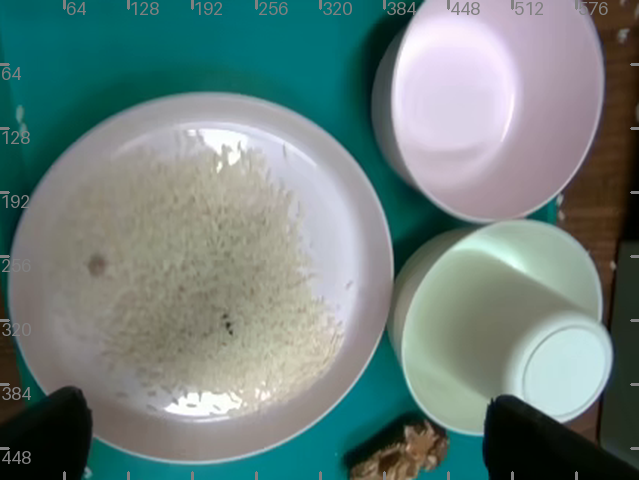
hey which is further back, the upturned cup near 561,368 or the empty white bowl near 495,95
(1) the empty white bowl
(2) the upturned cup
1

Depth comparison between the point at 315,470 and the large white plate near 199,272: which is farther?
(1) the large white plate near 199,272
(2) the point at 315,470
2

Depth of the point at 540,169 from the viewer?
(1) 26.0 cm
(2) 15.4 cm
1

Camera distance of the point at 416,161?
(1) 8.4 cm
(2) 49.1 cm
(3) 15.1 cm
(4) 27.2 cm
4

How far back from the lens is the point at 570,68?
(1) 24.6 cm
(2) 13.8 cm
1

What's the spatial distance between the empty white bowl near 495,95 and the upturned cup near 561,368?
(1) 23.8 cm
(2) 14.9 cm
2

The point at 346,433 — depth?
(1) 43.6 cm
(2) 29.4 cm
2

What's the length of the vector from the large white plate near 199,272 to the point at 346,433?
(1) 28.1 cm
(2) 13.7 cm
2

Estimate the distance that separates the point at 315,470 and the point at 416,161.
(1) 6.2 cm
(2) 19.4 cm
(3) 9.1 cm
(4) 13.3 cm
2

